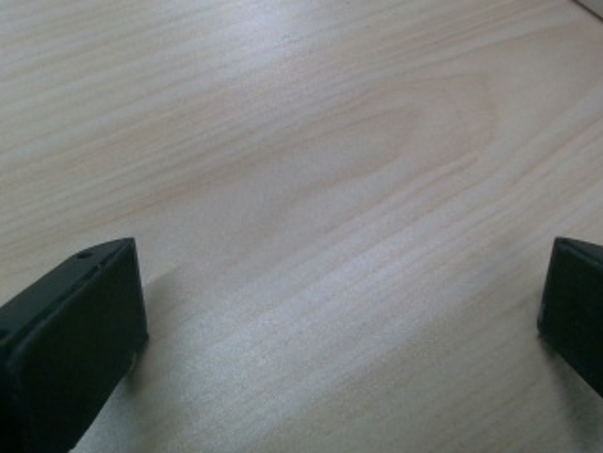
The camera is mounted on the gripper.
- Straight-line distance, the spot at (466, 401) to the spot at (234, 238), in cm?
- 7cm
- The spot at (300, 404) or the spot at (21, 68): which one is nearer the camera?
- the spot at (300, 404)
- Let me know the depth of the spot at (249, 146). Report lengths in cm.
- 13cm
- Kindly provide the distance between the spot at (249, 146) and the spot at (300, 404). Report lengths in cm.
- 8cm
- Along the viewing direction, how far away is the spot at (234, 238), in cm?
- 12cm
